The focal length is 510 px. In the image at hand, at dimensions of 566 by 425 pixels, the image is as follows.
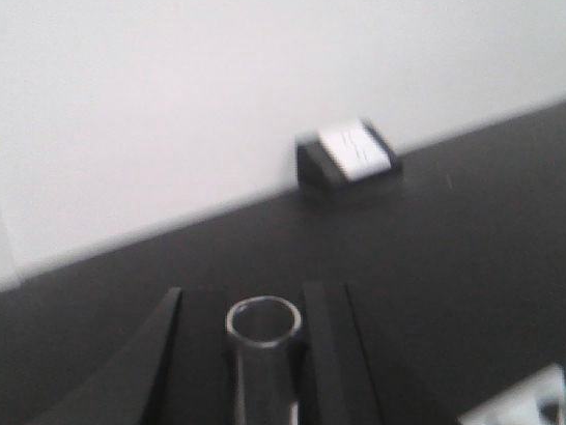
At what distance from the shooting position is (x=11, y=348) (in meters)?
0.490

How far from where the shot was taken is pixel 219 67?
68.1 cm

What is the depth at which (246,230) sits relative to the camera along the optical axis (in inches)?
27.13

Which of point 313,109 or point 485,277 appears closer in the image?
point 485,277

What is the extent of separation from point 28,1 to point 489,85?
841mm

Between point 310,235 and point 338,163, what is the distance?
160 millimetres

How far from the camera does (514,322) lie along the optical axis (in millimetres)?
480

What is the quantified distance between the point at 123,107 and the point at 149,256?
0.190 metres

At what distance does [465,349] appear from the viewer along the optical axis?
1.483 feet

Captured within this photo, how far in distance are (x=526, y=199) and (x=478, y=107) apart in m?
0.367

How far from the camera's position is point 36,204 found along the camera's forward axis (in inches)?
23.64

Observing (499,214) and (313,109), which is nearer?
(499,214)

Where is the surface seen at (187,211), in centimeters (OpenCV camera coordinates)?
(-13.7, -0.1, 72.4)

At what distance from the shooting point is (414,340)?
1.533 feet

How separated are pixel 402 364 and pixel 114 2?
597 mm

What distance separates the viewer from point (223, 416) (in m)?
0.080

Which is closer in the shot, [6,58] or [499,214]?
[6,58]

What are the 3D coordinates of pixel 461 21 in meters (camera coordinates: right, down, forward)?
(0.320, -0.343, 0.921)

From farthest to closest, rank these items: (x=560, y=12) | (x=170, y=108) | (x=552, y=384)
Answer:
(x=560, y=12)
(x=170, y=108)
(x=552, y=384)

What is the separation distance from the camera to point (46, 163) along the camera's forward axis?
59.2cm

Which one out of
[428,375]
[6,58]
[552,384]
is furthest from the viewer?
[6,58]

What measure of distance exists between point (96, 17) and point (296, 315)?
1.875 feet

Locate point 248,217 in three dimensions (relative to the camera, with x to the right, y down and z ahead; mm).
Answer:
(-49, 7, 727)
